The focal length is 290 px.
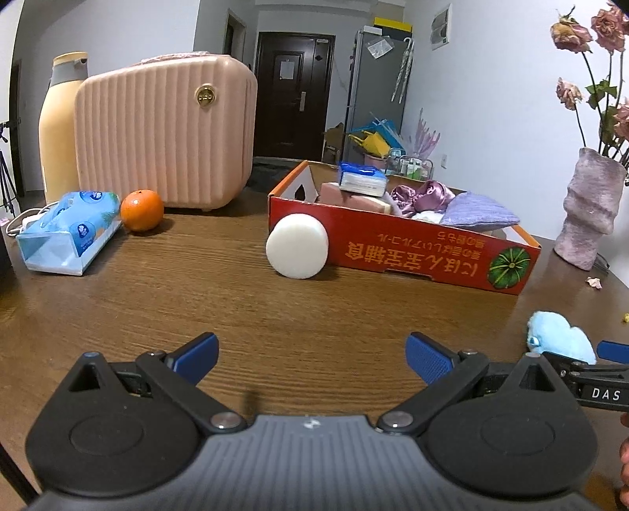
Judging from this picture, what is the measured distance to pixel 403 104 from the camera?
2.555 meters

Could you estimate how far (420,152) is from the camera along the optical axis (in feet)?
6.911

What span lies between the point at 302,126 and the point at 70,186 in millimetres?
4432

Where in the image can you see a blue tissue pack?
(362,179)

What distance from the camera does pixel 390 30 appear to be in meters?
2.218

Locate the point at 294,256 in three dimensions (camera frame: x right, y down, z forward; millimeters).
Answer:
(-18, -6, 288)

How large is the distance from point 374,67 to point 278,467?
309.8 cm

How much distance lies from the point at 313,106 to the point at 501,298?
459.7 centimetres

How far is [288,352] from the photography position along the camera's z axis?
0.214m

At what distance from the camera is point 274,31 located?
3.487 m

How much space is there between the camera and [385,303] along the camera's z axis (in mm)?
280

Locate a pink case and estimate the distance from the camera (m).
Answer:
[165,134], 0.353 m

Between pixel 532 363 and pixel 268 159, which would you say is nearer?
pixel 532 363

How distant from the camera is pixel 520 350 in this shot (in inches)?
8.96

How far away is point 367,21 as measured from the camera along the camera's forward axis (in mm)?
3321

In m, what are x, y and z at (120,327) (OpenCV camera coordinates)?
(-0.165, 0.055, 0.207)

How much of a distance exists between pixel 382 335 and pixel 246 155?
1.139 ft

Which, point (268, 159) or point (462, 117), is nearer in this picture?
point (462, 117)

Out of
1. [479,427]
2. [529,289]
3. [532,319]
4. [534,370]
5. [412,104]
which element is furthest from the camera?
[412,104]
